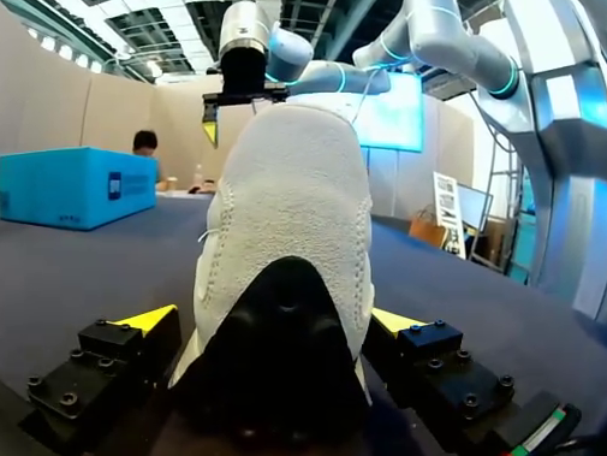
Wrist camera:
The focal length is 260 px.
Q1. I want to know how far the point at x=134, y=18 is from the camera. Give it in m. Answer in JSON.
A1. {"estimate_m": 2.82}

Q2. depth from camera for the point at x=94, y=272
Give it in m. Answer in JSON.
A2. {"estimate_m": 0.19}

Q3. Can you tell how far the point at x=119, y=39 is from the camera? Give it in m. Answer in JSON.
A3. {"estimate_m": 2.95}

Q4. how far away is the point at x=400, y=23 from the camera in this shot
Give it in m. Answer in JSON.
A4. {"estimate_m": 0.42}

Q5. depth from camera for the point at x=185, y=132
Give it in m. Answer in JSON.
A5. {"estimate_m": 2.23}

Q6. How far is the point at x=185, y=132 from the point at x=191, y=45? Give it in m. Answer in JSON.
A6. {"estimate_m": 3.03}

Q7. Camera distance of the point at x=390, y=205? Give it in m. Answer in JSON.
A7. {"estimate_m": 2.17}

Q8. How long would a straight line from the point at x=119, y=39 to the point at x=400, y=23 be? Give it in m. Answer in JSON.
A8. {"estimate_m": 5.59}

